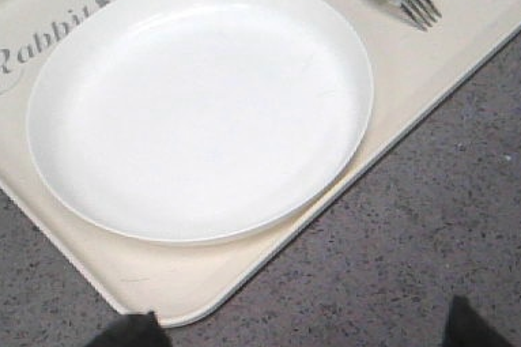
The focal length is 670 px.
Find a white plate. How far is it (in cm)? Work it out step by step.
Position in the image: (203, 106)
Endpoints: (29, 108), (370, 108)
Size in the image = 370 - 29 = 341 px
Physical size ≈ 18.3 cm
Depth = focal length * physical size / size in the image = 670 * 18.3 / 341 = 36.0 cm
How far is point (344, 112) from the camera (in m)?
0.356
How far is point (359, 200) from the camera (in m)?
0.337
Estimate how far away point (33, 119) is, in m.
0.356
